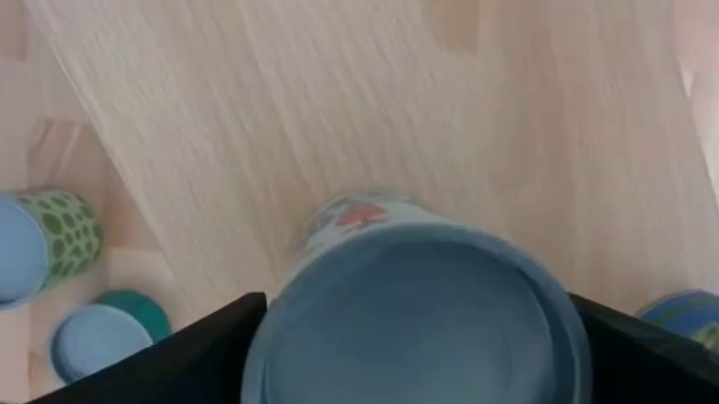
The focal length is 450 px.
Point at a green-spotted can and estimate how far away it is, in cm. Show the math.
Location: (21, 241)
Endpoints: (15, 193), (23, 303)
Size in the image = √((23 - 15)² + (303 - 193)²) = 110 px
Real size ≈ 6.0 cm
Depth = focal length · real size / size in the image = 450 · 6.0 / 110 = 24.5 cm
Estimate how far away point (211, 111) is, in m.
0.149
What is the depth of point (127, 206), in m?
0.291
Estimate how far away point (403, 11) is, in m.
0.149
